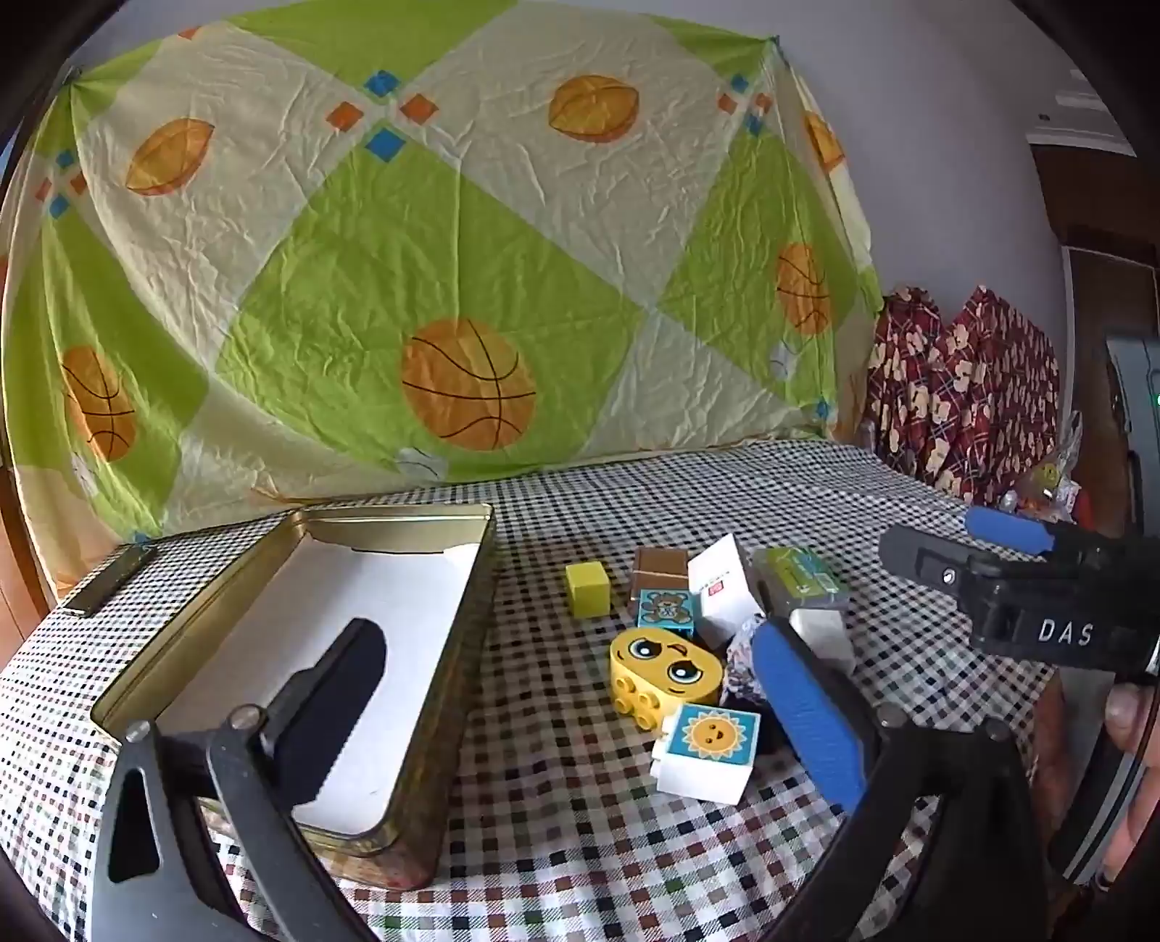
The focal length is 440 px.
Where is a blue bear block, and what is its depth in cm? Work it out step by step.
Pixel: (670, 609)
Edges: (638, 611), (695, 616)
Apparent size = √((695 − 638)² + (616 − 611)²) = 57 px
True size ≈ 3.3 cm
Depth = focal length × true size ÷ apparent size = 440 × 3.3 ÷ 57 = 25.5 cm
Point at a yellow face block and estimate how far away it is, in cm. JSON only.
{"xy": [658, 672], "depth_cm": 19.8}
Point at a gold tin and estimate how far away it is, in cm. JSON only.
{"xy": [396, 855], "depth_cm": 10.6}
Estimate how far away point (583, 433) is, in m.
0.562
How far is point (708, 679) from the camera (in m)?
0.189
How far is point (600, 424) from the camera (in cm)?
56.5
